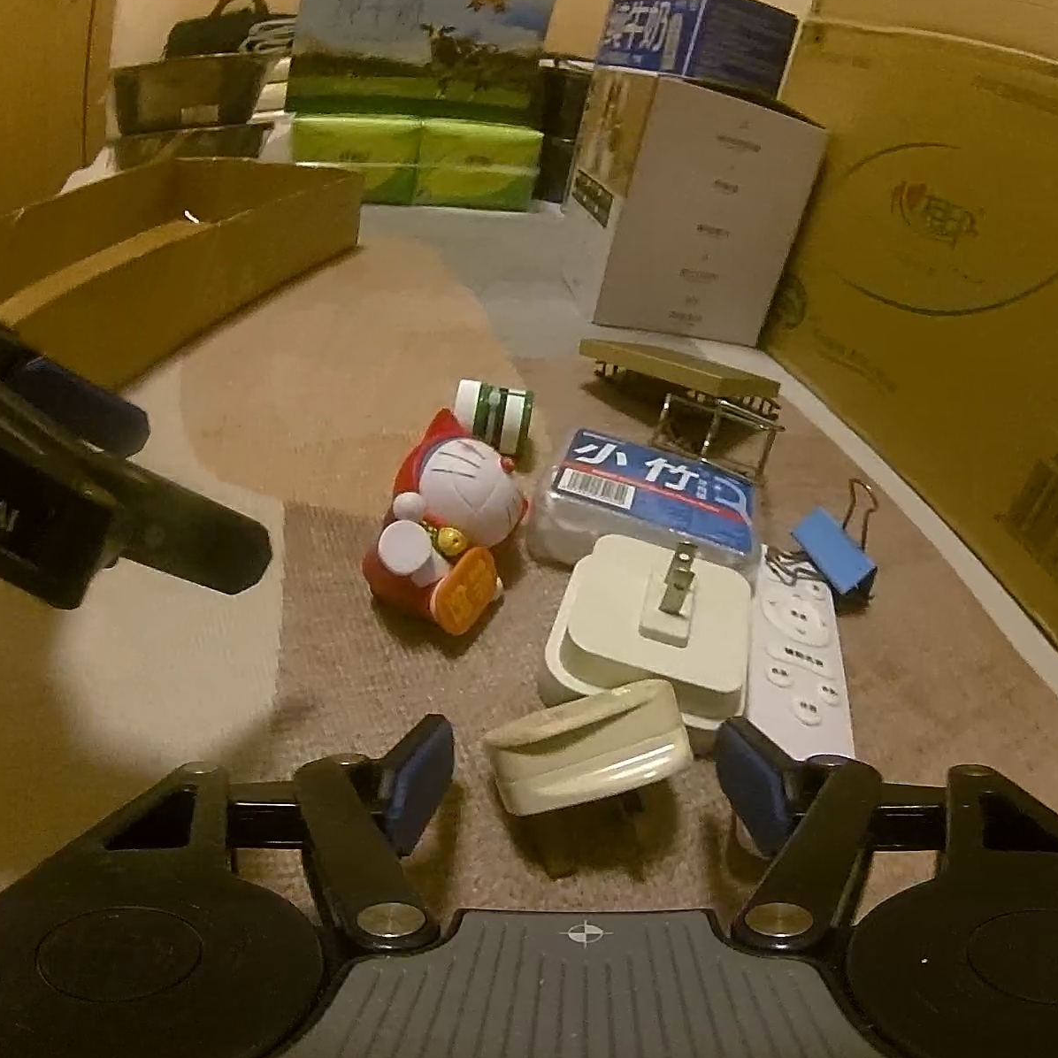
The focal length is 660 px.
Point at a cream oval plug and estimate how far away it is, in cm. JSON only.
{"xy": [591, 747], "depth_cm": 15.1}
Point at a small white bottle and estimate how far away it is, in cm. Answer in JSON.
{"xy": [498, 410], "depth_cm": 27.3}
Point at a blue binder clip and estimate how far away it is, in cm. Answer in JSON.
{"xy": [839, 548], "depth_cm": 26.6}
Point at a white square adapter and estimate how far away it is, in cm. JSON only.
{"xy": [657, 623], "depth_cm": 19.6}
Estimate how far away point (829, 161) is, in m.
0.38
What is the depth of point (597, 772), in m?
0.15
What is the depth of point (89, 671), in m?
0.17
